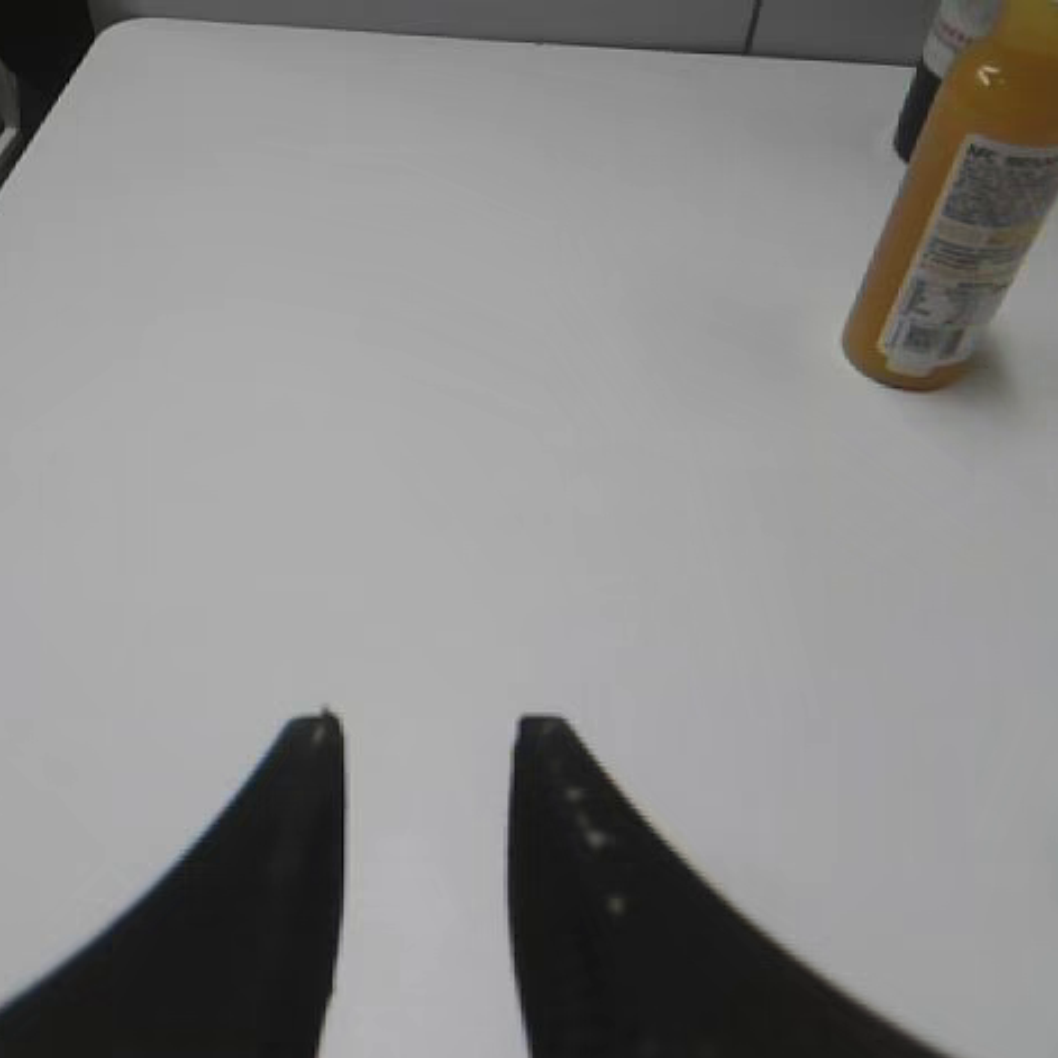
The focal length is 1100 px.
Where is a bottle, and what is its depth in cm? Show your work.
Position in the image: (1020, 99)
Edge pixels: (916, 150), (1045, 214)
Apparent size = sqrt((1045 - 916)^2 + (214 - 150)^2) = 144 px
Physical size ≈ 5.2 cm
Depth = focal length * physical size / apparent size = 1100 * 5.2 / 144 = 39.7 cm
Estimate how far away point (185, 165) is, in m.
0.621
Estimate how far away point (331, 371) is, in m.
0.508
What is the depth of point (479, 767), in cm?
37.8
